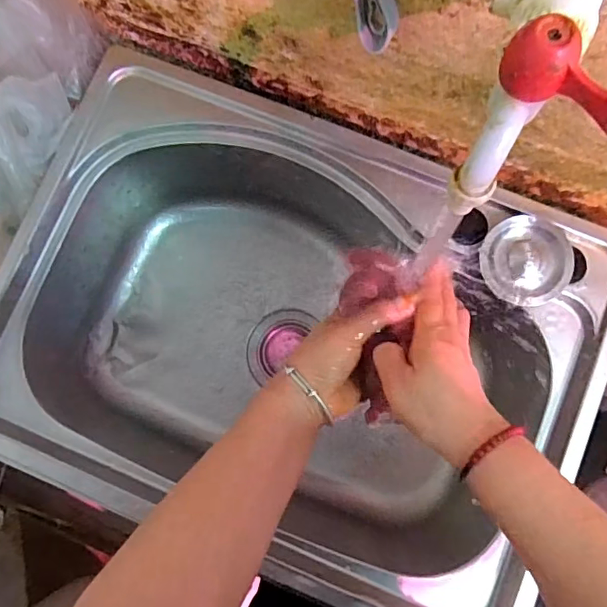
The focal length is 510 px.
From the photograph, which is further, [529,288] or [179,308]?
[179,308]

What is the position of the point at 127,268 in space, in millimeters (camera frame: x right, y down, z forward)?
(-225, -45, 639)

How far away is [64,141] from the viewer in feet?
1.656

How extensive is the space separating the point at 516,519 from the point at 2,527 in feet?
3.692

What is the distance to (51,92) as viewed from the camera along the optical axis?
0.465m

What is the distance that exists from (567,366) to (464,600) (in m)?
0.234

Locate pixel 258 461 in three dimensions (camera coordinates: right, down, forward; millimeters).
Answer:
(-33, 113, 360)

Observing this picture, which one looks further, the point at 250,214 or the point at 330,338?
the point at 250,214

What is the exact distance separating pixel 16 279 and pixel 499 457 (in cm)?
46.3

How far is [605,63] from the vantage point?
35.4cm

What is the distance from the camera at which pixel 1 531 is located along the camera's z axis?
1.057 meters

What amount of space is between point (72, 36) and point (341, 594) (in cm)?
57.4

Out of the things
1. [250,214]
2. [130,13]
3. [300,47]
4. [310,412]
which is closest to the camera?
[310,412]

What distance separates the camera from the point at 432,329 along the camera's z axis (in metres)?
0.394

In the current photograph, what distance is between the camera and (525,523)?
31.7 centimetres

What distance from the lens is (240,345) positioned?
65.3cm

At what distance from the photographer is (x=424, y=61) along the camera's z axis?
0.419 m

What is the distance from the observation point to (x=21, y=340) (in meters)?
0.498

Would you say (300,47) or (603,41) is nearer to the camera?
(603,41)

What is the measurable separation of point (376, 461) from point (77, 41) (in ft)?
1.823

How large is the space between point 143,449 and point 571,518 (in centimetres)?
39.6

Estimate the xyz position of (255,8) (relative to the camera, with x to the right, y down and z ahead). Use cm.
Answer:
(-4.2, -25.5, 43.9)

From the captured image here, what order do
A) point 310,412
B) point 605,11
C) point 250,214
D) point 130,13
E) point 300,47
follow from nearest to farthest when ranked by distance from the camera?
point 605,11
point 310,412
point 300,47
point 130,13
point 250,214
